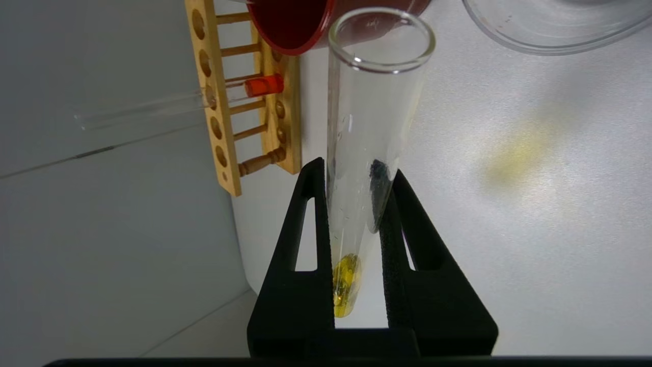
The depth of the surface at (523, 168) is 20 centimetres.
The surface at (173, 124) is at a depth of 51 centimetres.
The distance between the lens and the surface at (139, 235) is 54 centimetres.
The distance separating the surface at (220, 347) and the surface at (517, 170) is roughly 78 centimetres.
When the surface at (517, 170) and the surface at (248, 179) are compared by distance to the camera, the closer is the surface at (517, 170).
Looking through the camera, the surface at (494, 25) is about 19 centimetres away.
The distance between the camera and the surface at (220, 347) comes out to 77 centimetres.
